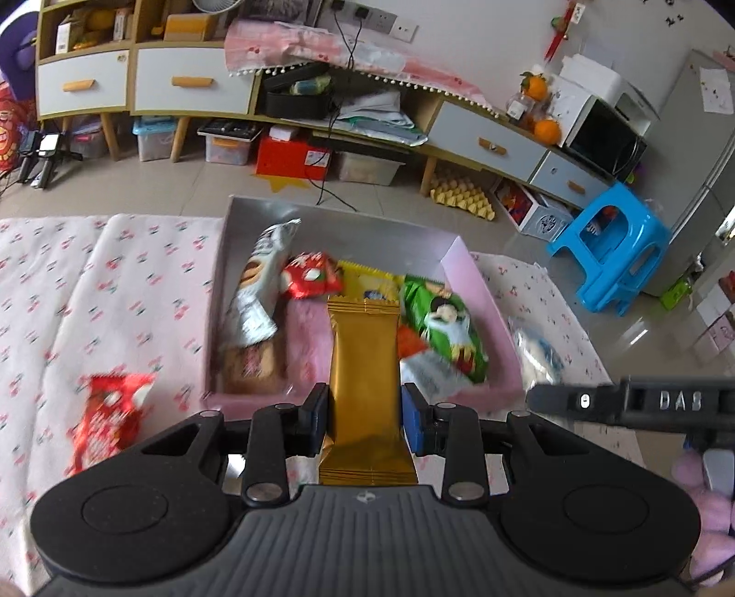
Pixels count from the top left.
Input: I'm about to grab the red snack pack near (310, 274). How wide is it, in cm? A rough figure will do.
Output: I'd put it at 4 centimetres.
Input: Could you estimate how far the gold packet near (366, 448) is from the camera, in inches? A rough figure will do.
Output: It's 5 inches away.
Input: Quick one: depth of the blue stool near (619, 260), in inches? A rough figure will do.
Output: 39 inches.
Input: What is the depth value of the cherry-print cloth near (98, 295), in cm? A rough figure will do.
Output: Somewhere near 22 centimetres.
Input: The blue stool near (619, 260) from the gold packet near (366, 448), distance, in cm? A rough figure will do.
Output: Roughly 129 centimetres in a straight line.
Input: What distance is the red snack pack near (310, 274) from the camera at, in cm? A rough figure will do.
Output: 26 centimetres.
